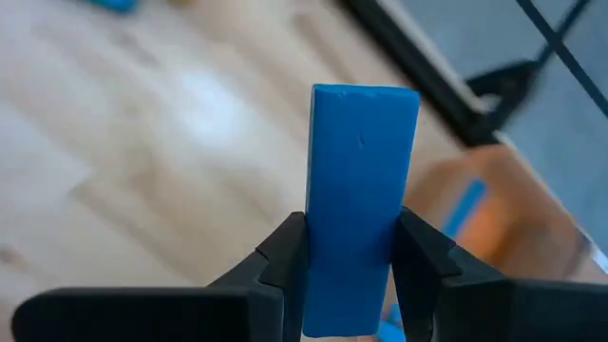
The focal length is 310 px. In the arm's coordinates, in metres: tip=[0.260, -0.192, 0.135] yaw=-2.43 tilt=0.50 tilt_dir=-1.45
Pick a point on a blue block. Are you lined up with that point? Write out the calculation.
Blue block: pixel (360, 200)
Spot straight below the gripper: (337, 224)
Offset right in the picture ~ -0.001 m
Offset up in the picture ~ 0.010 m
Picture right, in the arm's axes = (cos(yaw), sin(yaw)) = (cos(-2.43), sin(-2.43)) = (-0.757, -0.653)
Picture up, in the arm's axes = (-sin(yaw), cos(yaw)) = (0.653, -0.757)
Move = offset right * picture right + offset up * picture up = -0.001 * (-0.757, -0.653) + 0.010 * (0.653, -0.757) = (0.007, -0.007) m
New position = tip + move = (0.260, -0.192) + (0.007, -0.007) = (0.267, -0.199) m
Length of the move = sqrt(0.007**2 + (-0.007)**2) = 0.010 m
Lined up (within 0.02 m)? 0.010 < 0.02, so yes
